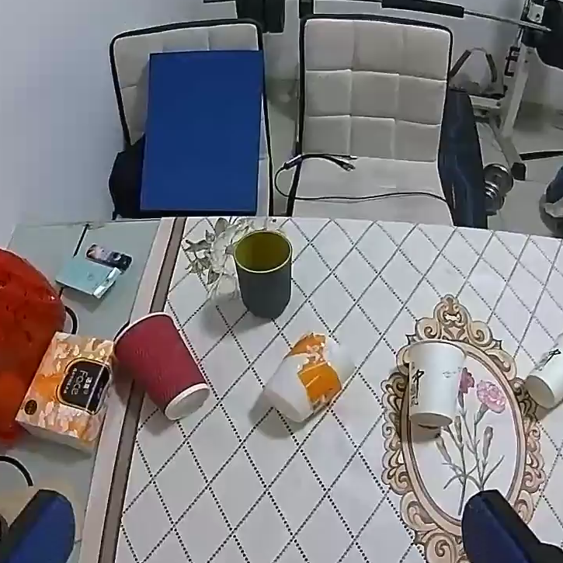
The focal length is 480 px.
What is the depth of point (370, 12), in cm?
161.0
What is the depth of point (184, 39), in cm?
100.8
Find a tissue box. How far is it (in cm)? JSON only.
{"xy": [69, 390], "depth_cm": 54.0}
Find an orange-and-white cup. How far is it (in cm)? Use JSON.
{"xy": [307, 374], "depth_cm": 51.9}
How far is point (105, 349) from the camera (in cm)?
56.8
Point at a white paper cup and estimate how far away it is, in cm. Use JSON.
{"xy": [560, 366], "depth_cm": 51.5}
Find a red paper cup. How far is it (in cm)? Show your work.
Pixel: (160, 366)
Edges: (134, 322), (187, 415)
Size in pixels = sqrt((187 - 134)**2 + (415 - 322)**2) = 107 px
Real size ~ 12.4 cm
Distance from the camera = focal length * real size / size in pixels = 480 * 12.4 / 107 = 55.6 cm
